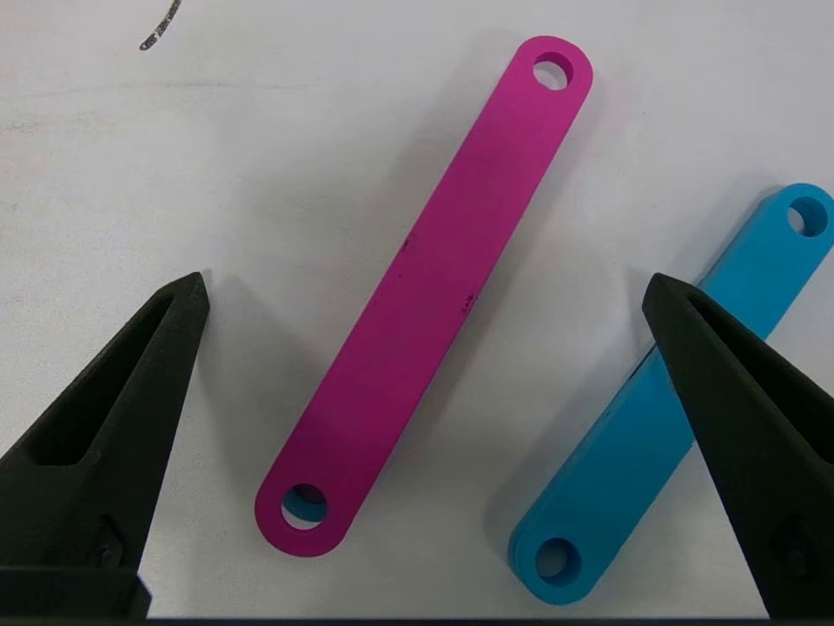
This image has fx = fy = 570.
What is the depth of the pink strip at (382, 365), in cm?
12.8
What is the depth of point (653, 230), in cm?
14.1
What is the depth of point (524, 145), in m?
0.13
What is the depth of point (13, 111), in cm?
13.4
